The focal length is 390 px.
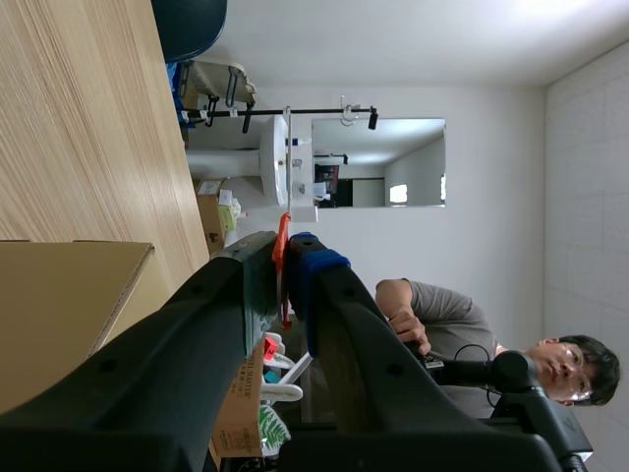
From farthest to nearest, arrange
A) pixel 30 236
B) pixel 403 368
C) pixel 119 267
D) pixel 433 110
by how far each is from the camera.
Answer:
1. pixel 433 110
2. pixel 30 236
3. pixel 119 267
4. pixel 403 368

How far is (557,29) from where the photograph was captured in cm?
180.5

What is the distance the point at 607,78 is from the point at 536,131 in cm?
56.5

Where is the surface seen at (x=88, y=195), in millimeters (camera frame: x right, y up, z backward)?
(-186, 31, -305)

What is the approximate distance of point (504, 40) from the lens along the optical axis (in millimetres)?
1927

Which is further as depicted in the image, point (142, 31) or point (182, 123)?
point (182, 123)

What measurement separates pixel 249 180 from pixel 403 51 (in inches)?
46.19

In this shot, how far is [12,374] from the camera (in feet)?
0.421

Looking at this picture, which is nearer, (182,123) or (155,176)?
(155,176)

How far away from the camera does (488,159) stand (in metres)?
2.585

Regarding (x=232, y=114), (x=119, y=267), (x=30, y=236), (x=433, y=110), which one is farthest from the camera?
(x=433, y=110)

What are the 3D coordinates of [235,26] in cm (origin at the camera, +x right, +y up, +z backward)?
(-39.5, 96.9, -177.1)

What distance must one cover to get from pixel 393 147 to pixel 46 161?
265.1 cm

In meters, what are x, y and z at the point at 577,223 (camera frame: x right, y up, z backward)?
(1.556, 0.062, -2.295)

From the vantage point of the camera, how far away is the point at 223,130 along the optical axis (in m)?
2.466

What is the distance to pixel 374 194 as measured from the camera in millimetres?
2763

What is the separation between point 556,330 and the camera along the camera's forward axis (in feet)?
8.260

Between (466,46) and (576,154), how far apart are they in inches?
38.31

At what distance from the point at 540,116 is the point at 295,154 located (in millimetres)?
1663

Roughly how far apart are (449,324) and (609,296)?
158.9 centimetres

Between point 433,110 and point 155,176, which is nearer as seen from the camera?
point 155,176

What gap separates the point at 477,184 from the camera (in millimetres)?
2603

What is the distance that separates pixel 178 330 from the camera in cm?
7.2
